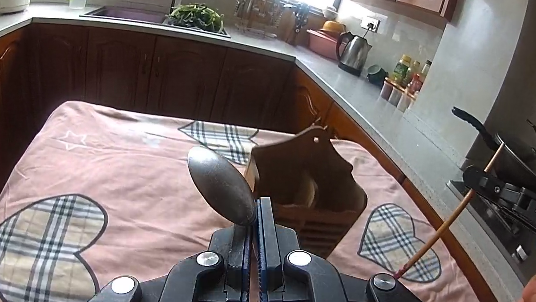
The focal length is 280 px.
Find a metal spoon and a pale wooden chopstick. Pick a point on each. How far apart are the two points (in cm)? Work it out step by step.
Metal spoon: at (218, 180), depth ≈ 9.5 cm
Pale wooden chopstick: at (453, 218), depth ≈ 18.5 cm
Gap in the image plane ≈ 19.7 cm
Depth gap = 18.5 - 9.5 = 9.0 cm
Straight-line distance = √(gap in the image plane² + depth gap²) = √(19.7² + 9.0²) = 21.7 cm
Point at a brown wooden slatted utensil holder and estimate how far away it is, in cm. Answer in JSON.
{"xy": [312, 188], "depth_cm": 30.0}
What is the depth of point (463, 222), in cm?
45.5
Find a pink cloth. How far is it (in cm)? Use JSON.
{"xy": [126, 161], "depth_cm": 43.5}
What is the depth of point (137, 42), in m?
1.182
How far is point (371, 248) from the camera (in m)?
0.416
